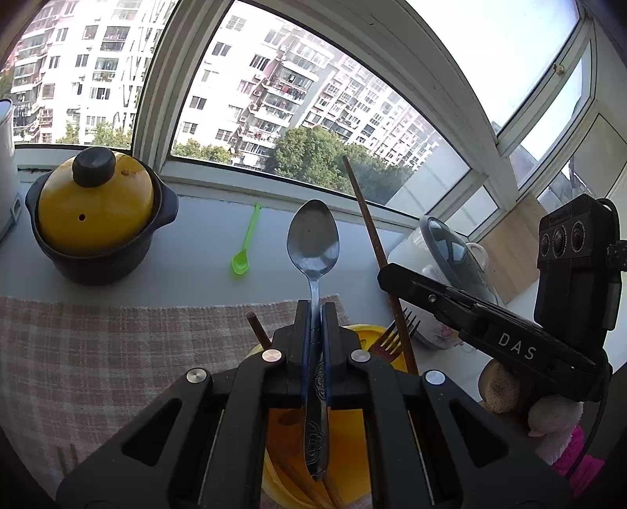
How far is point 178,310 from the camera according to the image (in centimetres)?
23.1

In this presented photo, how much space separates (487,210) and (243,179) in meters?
1.278

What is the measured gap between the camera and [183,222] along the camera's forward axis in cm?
31.2

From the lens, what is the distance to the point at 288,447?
18.6 centimetres

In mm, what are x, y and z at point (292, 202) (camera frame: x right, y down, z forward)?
(-44, -93, 491)

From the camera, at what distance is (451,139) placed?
515 millimetres

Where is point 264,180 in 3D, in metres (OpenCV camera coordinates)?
(-0.098, -0.130, 0.452)

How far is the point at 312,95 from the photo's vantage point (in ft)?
1.151

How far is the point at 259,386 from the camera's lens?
63 mm

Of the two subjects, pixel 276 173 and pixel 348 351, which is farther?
pixel 276 173

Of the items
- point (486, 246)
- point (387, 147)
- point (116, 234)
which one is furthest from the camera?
point (486, 246)

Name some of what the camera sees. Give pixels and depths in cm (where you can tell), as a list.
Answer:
- checked cloth [117, 344]: 16.5 cm
- chopstick [366, 219]
- fork [394, 332]
- metal spoon [313, 239]: 14.8 cm
- yellow utensil cup [364, 332]
- yellow-lidded dark pot [93, 211]

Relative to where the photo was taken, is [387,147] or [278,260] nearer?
[278,260]

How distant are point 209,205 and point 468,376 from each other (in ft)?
2.230

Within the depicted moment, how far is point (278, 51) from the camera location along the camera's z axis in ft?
0.873

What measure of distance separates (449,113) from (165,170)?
547 millimetres

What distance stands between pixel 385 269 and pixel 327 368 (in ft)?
0.296

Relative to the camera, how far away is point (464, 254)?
411 mm
